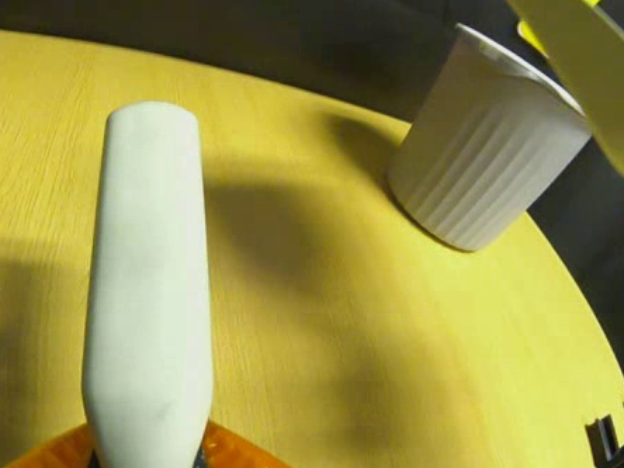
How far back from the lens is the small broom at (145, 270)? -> 11 cm.
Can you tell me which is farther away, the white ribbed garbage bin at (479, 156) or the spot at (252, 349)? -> The white ribbed garbage bin at (479, 156).
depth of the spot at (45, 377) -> 22 cm.
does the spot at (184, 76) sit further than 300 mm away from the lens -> Yes.
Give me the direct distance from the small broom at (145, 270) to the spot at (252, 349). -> 21 cm.
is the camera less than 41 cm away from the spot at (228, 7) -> No.
